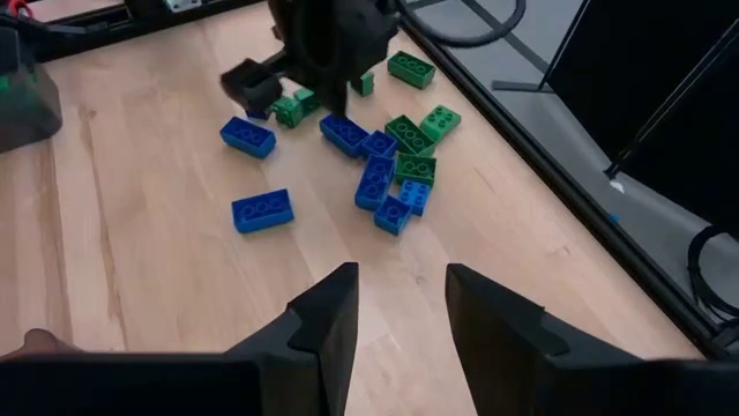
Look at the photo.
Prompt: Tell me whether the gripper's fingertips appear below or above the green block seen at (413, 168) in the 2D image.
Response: Below

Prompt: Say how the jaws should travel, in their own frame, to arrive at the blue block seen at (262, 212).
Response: 13.2 centimetres left, then 9.1 centimetres down, then 29.1 centimetres forward

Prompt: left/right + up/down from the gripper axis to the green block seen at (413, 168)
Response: 3.7 centimetres right, then 5.3 centimetres down

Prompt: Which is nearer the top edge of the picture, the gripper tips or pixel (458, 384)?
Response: The gripper tips

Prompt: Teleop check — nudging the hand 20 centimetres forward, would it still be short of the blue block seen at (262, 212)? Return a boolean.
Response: True

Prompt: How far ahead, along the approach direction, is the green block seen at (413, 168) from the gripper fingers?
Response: About 33.7 centimetres

